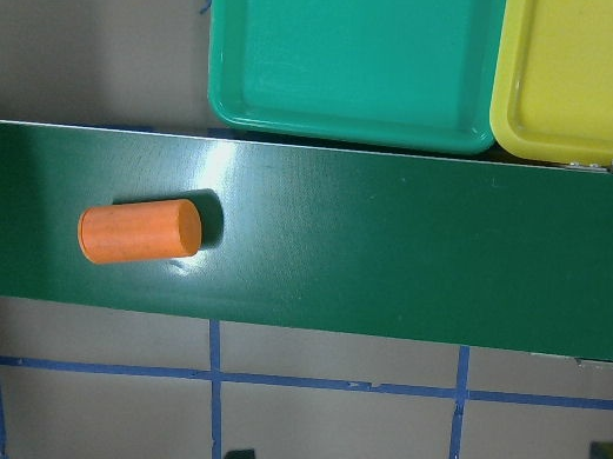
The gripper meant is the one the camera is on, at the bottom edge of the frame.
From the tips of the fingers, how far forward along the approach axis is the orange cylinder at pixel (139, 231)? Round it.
About 27 centimetres

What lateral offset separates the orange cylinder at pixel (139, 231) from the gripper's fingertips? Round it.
Left by 20 centimetres

